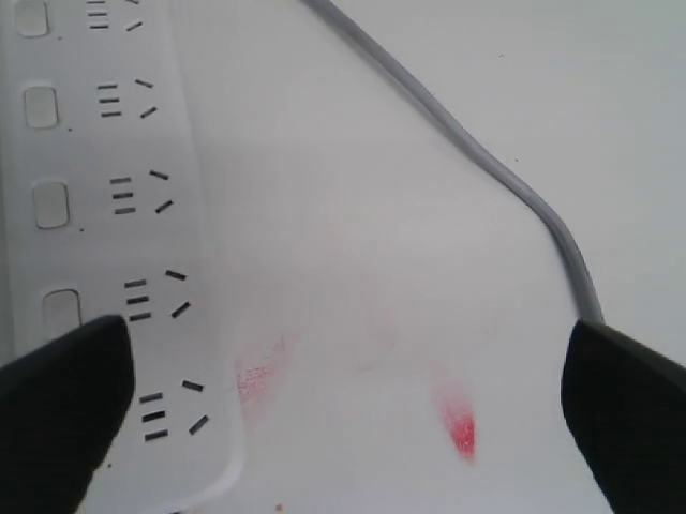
- From which side should air be blown at the power strip to move it away from the photo's middle, left or right? Answer in JSON.
- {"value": "right"}
- From the camera's view, does the power strip add to the count of things on the gripper's right side? Answer in JSON.
- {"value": "no"}
